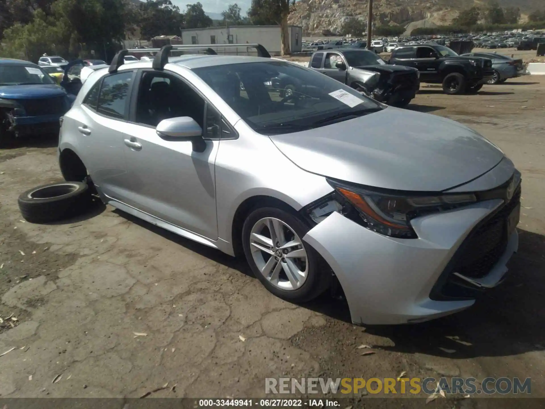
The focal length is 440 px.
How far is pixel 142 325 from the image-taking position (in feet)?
10.00

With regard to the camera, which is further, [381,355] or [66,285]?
[66,285]

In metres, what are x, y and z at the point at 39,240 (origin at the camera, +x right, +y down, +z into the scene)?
(-2.39, 0.37, 4.50)

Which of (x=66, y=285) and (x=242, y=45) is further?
(x=242, y=45)

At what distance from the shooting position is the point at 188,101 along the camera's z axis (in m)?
3.65

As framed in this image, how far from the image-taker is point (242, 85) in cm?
362

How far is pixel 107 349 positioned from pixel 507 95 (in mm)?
16118

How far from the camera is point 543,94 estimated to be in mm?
15016

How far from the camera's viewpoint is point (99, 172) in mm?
4586

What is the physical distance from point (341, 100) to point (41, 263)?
3088mm

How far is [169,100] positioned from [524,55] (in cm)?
3943

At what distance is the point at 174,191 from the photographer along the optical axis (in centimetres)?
365

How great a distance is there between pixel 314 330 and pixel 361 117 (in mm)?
1710

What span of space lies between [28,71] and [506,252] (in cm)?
1044

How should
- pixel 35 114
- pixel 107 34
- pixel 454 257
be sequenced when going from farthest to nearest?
pixel 107 34 → pixel 35 114 → pixel 454 257

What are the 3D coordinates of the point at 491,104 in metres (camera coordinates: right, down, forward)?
(6.60, -3.01, 13.16)

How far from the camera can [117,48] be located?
43.2 m

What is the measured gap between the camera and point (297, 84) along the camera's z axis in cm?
393

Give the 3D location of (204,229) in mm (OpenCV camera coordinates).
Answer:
(-544, 204, 3520)

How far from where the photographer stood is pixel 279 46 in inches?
2200

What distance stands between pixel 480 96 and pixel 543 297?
1395cm

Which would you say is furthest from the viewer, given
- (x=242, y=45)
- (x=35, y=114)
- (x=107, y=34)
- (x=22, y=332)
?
(x=107, y=34)

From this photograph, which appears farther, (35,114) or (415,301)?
(35,114)
